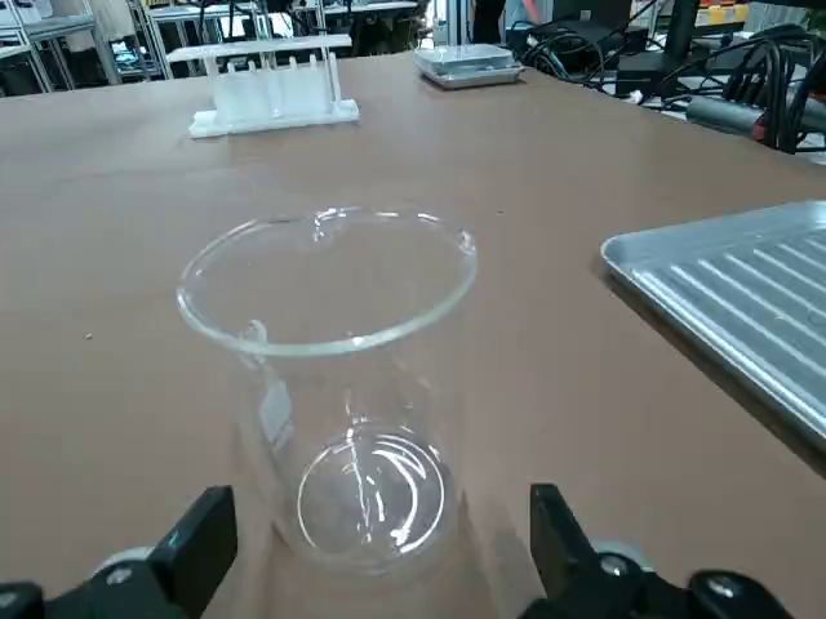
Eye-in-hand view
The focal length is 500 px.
From the hand's current position, the ribbed metal tray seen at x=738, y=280 is to the right.
Per the wrist feed, pointing the jaws at the ribbed metal tray needs a move up.
For the fingertips to be even with the ribbed metal tray, the arm must advance 5.6 inches.
